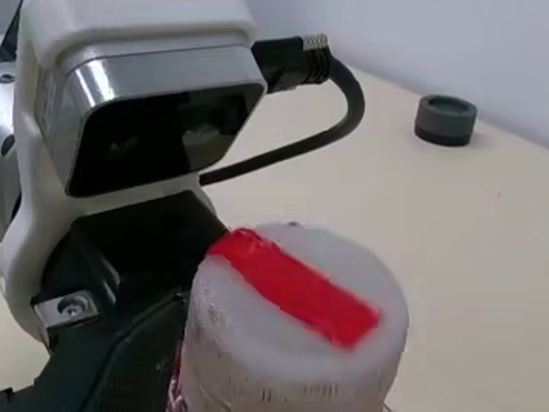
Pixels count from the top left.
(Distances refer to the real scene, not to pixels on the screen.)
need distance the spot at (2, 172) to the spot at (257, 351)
roughly 15.0 cm

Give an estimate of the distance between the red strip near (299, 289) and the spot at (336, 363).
roughly 1.8 cm

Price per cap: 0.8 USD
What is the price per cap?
The price is 0.8 USD per cap.

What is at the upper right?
It is a small, dark, round object like a cap.

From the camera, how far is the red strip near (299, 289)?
roughly 11.6 cm

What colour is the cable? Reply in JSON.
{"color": "black"}

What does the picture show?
A robot's wrist camera and black gripper are next to a whitish cylindrical object with a red strip on top, with a small dark round object on a pale surface behind.

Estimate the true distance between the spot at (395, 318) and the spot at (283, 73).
roughly 8.1 cm

